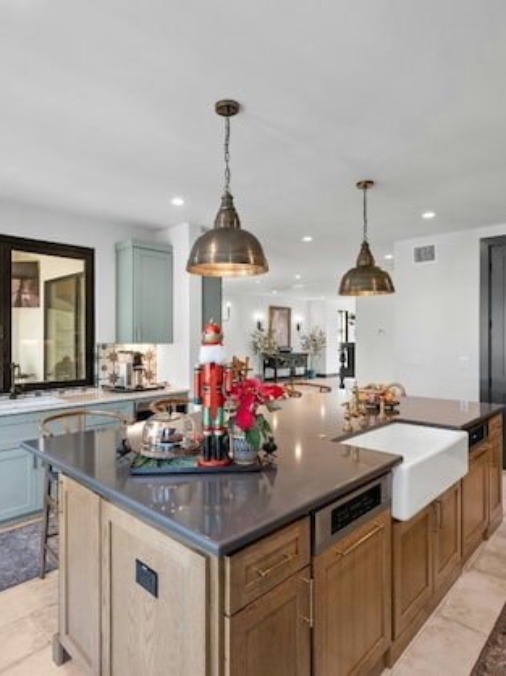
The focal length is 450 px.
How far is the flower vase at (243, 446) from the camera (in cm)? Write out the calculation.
Edges: (233, 422), (237, 465)
Physical size ≈ 16.5 cm
Apparent size = √((237 − 233)² + (465 − 422)²) = 43 px
Depth = focal length × physical size / apparent size = 450 × 16.5 / 43 = 172.7 cm
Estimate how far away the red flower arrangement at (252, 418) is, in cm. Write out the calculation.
Edges: (257, 378), (257, 452)
Physical size ≈ 27.8 cm
Apparent size = 452 − 378 = 74 px
Depth = focal length × physical size / apparent size = 450 × 27.8 / 74 = 169.1 cm
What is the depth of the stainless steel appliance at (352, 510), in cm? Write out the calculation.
Edges: (312, 536), (390, 490)
Physical size ≈ 31.5 cm
Apparent size = √((390 − 312)² + (536 − 490)²) = 91 px
Depth = focal length × physical size / apparent size = 450 × 31.5 / 91 = 155.8 cm
